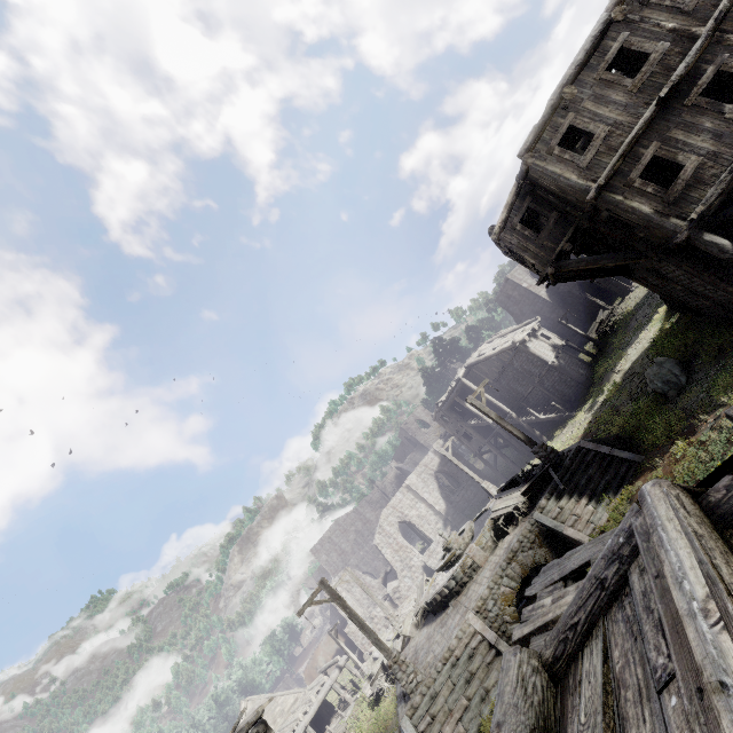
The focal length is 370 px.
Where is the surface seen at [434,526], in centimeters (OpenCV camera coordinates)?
(709, 1662, 3812)

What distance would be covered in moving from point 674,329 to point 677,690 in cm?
2279

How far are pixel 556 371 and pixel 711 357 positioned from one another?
16795mm

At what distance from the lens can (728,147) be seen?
1030 cm

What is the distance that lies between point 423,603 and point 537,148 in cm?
1993

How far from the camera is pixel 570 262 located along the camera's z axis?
14.3m

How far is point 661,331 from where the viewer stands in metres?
22.1

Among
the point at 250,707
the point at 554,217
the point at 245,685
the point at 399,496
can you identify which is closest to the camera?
the point at 554,217

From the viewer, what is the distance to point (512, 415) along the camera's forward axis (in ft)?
106

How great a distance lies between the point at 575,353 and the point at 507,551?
33.0 m

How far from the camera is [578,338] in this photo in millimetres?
39969

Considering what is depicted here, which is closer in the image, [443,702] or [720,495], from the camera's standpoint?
[720,495]

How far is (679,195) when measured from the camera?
10.9 meters

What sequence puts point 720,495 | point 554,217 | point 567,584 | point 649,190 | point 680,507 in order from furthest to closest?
point 554,217 → point 649,190 → point 567,584 → point 720,495 → point 680,507

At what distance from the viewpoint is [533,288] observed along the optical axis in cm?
4228

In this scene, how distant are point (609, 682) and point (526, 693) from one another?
0.97 m

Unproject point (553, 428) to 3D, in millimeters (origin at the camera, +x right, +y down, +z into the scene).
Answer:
(16055, 5352, 31422)

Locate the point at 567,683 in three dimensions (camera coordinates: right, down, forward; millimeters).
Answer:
(1749, 2756, 3189)

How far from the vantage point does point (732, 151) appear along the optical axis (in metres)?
10.3

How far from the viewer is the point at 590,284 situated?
136 feet

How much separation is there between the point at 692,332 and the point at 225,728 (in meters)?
82.5

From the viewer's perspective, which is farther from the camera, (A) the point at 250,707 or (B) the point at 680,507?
(A) the point at 250,707

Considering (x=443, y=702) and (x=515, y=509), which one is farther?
(x=515, y=509)
